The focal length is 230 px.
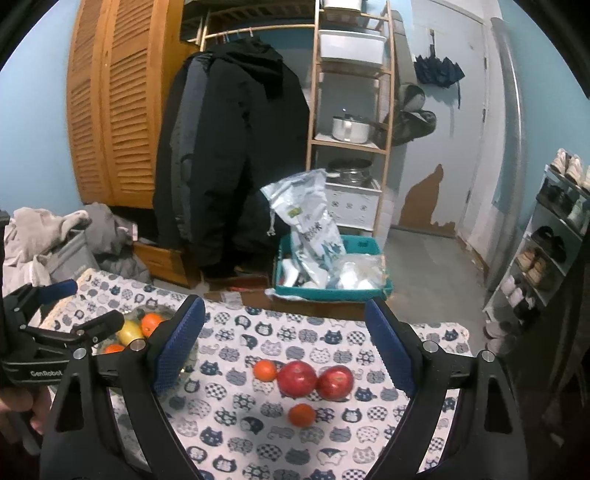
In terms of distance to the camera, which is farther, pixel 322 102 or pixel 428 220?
pixel 428 220

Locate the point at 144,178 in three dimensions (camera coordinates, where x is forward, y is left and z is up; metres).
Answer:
(0.772, 0.570, 0.245)

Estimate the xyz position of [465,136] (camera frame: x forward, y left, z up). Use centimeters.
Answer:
(116.6, -134.2, 75.9)

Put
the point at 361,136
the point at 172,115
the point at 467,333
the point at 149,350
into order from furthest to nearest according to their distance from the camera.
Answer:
the point at 361,136 > the point at 172,115 > the point at 467,333 > the point at 149,350

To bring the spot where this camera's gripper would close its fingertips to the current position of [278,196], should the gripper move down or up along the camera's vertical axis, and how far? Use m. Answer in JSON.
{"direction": "up", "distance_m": 0.151}

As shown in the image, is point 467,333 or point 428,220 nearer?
point 467,333

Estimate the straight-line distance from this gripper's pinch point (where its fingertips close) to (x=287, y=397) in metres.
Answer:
0.341

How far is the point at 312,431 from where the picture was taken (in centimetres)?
29.0

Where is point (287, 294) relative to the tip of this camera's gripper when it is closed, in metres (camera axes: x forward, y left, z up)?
(0.501, -0.006, -0.119)

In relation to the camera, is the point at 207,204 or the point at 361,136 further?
the point at 361,136

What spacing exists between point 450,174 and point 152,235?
2037mm

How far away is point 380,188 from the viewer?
776 mm

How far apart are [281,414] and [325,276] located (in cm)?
43.3

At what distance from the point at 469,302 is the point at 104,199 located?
2090 millimetres

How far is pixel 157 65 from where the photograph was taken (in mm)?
519

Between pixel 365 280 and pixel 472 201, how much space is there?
150.9cm

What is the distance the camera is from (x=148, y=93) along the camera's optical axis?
0.582 metres

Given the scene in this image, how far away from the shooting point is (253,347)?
43.4 centimetres

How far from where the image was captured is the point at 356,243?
82.5cm

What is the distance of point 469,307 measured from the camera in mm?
955

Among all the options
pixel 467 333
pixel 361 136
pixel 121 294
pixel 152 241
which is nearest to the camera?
pixel 467 333

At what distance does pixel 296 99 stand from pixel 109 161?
0.873 m

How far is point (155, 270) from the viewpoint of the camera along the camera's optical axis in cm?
102.3

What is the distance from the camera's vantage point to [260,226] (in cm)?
74.1

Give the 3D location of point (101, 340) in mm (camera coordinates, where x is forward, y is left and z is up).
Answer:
(118, 139, -77)

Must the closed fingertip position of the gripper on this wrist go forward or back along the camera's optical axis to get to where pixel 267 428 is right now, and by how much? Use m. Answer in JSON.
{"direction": "forward", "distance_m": 0.163}

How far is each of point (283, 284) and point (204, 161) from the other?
0.432 metres
